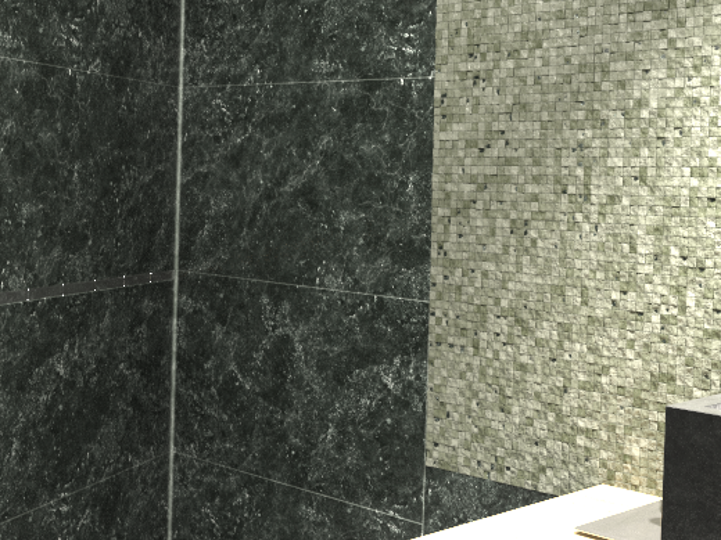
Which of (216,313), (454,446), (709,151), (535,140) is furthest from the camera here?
(216,313)

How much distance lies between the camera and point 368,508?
3.14 meters

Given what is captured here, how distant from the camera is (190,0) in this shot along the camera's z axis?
362cm

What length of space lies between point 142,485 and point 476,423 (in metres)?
1.19

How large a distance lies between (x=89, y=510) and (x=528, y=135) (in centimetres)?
158

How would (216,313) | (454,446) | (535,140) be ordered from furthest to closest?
1. (216,313)
2. (454,446)
3. (535,140)

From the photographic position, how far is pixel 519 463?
2773 millimetres

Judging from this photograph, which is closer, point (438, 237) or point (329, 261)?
point (438, 237)

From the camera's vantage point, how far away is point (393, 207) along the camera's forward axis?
3044 millimetres

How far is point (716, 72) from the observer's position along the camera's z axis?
7.79 feet

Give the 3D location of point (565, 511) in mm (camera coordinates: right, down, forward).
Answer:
(404, 477, 2388)

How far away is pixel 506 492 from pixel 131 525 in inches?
49.5

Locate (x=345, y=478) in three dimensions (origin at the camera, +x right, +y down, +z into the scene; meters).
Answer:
(-0.04, 0.54, 3.20)

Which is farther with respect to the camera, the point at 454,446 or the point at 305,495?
the point at 305,495

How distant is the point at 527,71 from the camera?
272 centimetres

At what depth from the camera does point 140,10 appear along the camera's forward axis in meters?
3.43

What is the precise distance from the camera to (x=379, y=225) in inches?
121

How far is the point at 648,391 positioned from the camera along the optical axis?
8.26ft

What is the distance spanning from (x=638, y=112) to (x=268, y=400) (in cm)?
142

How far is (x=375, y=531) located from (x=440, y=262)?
2.39 feet

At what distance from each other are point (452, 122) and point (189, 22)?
43.6 inches

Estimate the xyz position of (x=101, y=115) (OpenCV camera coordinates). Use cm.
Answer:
(-68, -41, 327)

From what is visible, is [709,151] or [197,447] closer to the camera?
[709,151]
